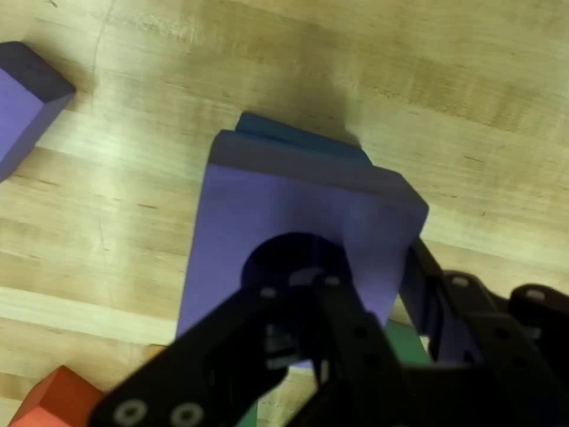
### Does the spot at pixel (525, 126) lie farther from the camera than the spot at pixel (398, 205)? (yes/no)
yes

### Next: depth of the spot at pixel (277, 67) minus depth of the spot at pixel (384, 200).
Estimated 0.094 m.

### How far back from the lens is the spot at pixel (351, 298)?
Looks like 0.115 m.

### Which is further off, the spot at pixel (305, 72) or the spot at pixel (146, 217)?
It's the spot at pixel (146, 217).

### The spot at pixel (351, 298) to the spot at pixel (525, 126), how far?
~0.196 m

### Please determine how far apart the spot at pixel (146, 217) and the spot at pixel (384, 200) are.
Roughly 0.177 m.

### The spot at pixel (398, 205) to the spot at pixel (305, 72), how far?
Straight line: 0.123 m.

